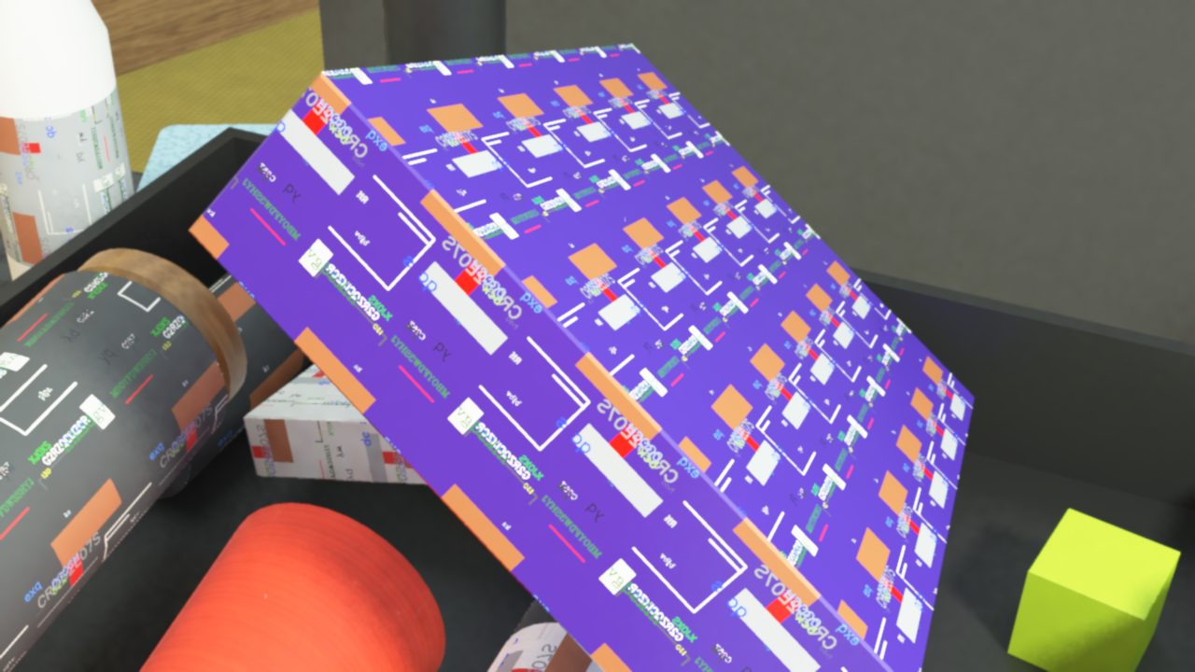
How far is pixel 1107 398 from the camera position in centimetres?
60.6

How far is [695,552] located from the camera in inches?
13.87

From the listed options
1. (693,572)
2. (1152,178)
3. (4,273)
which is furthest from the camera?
(1152,178)

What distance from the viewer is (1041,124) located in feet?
3.354

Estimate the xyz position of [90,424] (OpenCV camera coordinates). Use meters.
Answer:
(-0.161, 0.028, 0.479)

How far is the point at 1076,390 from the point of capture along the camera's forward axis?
60.9cm

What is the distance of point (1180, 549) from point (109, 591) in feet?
1.356

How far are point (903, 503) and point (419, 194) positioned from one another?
0.581 ft

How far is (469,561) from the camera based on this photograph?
1.907 ft

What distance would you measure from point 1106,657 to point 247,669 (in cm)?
29.1

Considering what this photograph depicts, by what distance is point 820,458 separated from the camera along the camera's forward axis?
16.35 inches

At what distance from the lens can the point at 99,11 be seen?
3054mm

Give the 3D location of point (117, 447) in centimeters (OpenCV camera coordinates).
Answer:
(-15.4, 3.6, 48.5)

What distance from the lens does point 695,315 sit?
1.398 feet

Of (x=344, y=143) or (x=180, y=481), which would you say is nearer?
(x=344, y=143)

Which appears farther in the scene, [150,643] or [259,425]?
[259,425]

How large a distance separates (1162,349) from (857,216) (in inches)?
20.62
